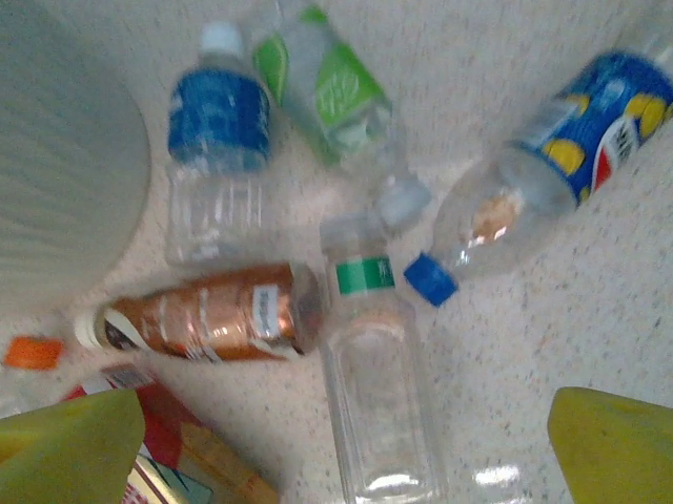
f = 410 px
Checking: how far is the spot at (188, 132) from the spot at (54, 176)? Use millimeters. 75 millimeters.
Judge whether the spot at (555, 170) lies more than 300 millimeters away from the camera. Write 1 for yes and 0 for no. 0
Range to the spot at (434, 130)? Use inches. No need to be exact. 11 inches.
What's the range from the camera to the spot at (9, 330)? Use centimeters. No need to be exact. 31 centimeters.
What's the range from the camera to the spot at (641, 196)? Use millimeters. 263 millimeters.
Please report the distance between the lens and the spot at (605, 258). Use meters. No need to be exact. 0.26 meters.
